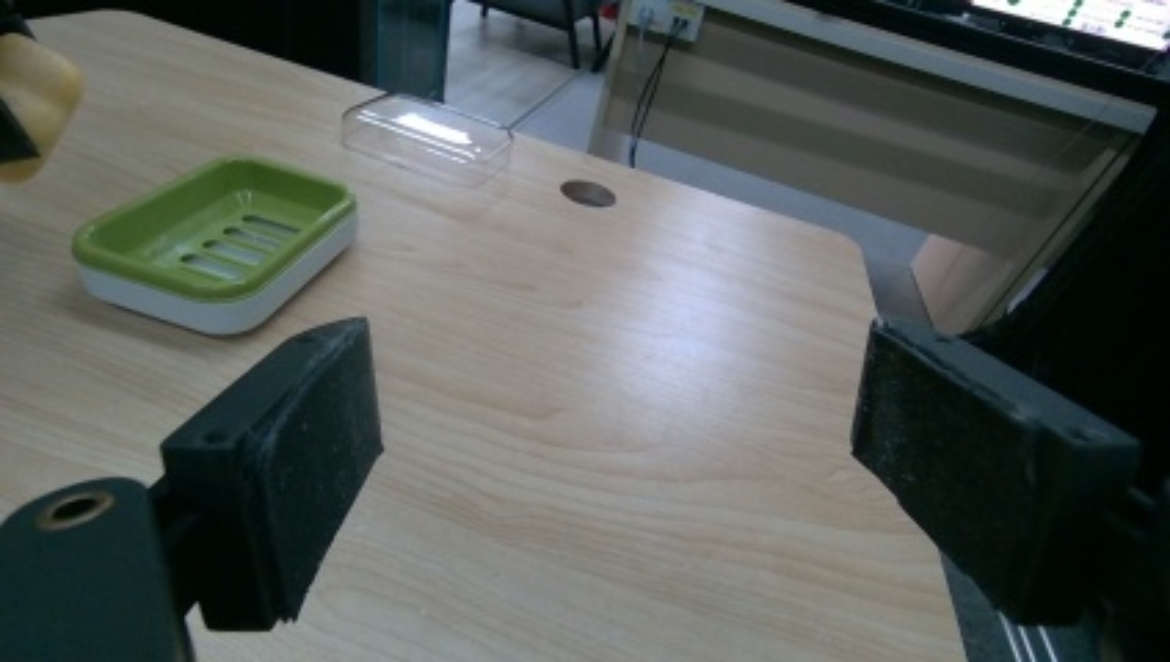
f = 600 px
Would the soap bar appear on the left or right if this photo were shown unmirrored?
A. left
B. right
A. left
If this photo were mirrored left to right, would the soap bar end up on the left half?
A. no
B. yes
A. no
